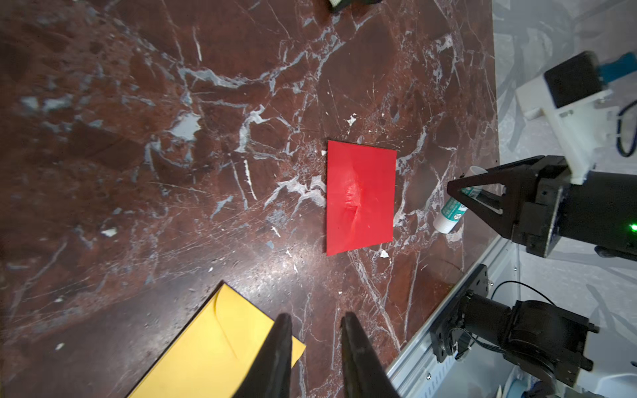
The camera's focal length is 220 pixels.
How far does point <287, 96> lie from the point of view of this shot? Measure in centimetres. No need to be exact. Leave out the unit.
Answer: 20
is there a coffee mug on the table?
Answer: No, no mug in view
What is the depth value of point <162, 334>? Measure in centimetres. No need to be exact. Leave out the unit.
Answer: 16
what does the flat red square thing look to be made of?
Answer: It looks like it's made of paper.
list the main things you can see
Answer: Red flat square, yellow envelope, white and teal tube, robot arm, gripper fingers, marbled tabletop
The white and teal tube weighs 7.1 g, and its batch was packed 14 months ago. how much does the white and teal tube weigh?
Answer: The white and teal tube weighs 7.1 g.
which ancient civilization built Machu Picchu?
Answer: Machu Picchu was built by the Inca, in the 15th century.
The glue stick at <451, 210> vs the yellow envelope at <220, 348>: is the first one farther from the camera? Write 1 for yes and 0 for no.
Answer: 1
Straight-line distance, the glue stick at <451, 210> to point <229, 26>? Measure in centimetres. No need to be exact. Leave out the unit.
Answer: 30
